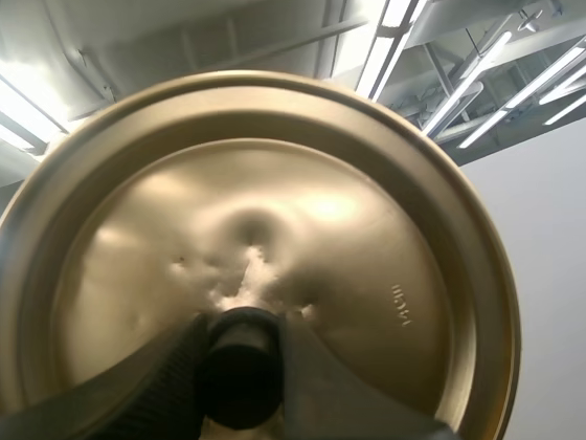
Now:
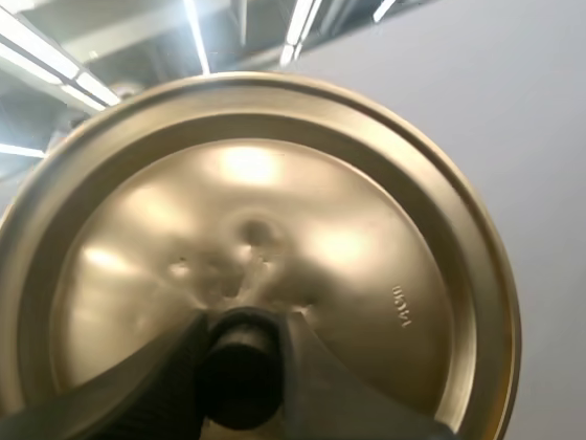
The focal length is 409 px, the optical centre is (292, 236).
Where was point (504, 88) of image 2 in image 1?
[522, 238]
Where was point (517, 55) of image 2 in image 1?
[529, 210]
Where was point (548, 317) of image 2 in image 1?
out of view
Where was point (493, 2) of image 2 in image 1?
[503, 170]
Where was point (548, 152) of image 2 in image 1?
[571, 293]
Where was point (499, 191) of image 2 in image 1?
[528, 328]
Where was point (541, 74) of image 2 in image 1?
[553, 226]
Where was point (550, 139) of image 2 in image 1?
[571, 282]
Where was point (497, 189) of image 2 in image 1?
[525, 326]
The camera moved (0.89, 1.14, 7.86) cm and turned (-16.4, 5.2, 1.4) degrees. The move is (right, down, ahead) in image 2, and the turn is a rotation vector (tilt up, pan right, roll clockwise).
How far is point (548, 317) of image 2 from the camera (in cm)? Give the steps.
Same point in image 1: out of view, so can't triangulate
Depth by eye ~ 53.3 cm
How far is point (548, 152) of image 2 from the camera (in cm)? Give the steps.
Same point in image 1: (571, 293)
Lens distortion: small
Corrected for the turn = (571, 293) rotated by (16.4, -5.2, -1.4) degrees = (520, 169)
Parallax in x = 520 - 548 = -28 px
Pixels from centre = 520 - 292 = 228 px
Depth = (focal length * move right - pixels from centre * move ahead) / parallax = (409 * 0.89 - 228 * 7.86) / (-28) = (364.01 - 1792.08) / (-28) = -1428.07 / (-28) = 51.0 cm
